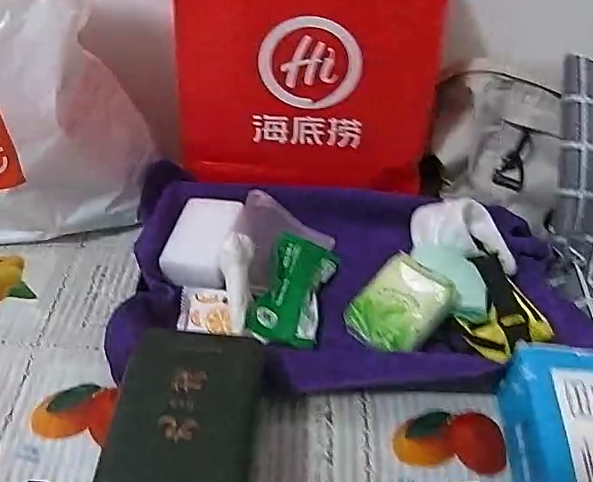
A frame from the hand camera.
The point at [374, 171] is at a depth of 51.6 cm.
The point at [535, 242] sits 46.3 cm from the camera.
The distance between the lens and the point at [158, 230] is 45.2 cm.
The 3D distance between the point at [125, 74] and the point at [158, 230] comes to 22.2 cm.
Depth-wise, the point at [125, 74] exceeds the point at [153, 472] by 32.3 cm.
Comparing the point at [290, 430] with the point at [336, 123], the object at greater depth is the point at [336, 123].
From the point at [535, 242] to the point at [153, 472] it is 37.8 cm.
